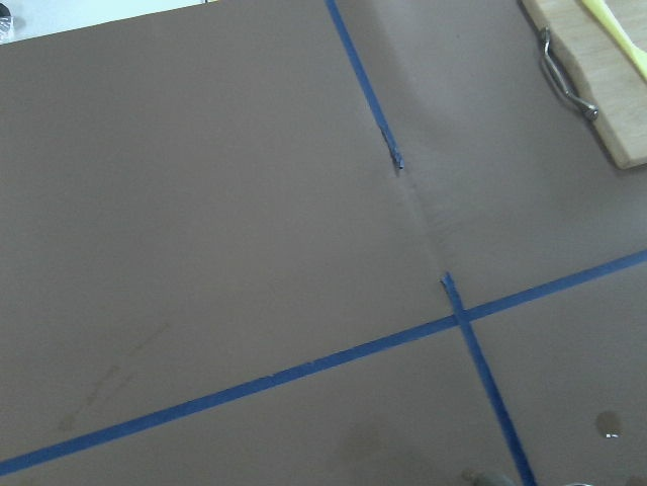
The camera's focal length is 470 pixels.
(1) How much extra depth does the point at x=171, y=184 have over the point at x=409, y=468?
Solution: ~7.0 cm
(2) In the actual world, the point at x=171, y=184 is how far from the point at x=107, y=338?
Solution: ~14.4 cm
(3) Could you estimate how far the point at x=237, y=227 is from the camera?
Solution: ~41.9 cm
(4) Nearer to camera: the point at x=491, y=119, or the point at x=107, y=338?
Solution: The point at x=107, y=338
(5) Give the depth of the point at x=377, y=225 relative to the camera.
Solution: ~42.8 cm
